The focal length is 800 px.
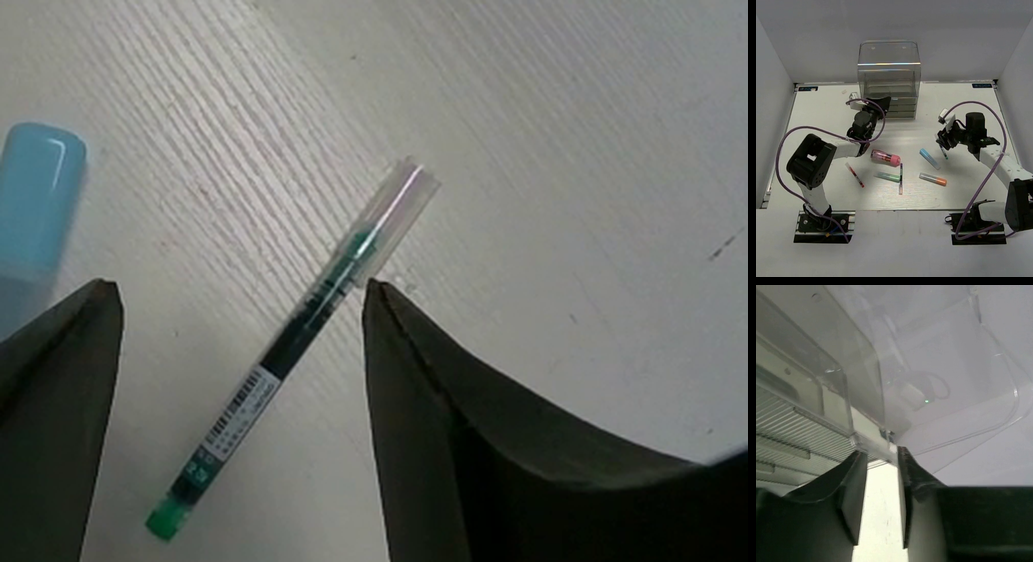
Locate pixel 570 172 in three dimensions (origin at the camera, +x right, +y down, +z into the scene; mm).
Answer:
(67, -38, 284)

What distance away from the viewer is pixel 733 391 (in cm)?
29.7

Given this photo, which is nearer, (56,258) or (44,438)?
(44,438)

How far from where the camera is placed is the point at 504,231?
0.908 feet

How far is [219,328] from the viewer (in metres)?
0.251

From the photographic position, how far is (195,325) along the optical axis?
0.818 feet

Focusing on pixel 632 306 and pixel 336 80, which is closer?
pixel 336 80

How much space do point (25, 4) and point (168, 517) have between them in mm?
166

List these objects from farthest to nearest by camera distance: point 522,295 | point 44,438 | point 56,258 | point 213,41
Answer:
point 522,295, point 213,41, point 56,258, point 44,438

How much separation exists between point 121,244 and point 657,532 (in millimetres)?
218

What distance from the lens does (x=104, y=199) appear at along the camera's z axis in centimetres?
24.3

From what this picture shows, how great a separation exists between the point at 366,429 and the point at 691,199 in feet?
0.464

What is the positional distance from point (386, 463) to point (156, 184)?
14.8 cm

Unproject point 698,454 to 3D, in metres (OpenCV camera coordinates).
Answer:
(0.109, 0.058, 0.292)

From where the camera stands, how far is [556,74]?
28.4 cm

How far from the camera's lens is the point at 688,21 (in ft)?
0.978

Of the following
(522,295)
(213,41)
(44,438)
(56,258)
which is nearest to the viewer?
(44,438)

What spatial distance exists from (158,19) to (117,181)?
55 mm

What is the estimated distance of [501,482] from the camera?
0.069 meters

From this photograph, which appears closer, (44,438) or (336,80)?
(44,438)

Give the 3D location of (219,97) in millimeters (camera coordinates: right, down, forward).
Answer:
(-50, -60, 253)

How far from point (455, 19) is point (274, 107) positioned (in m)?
0.071

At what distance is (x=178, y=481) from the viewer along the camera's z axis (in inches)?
9.56
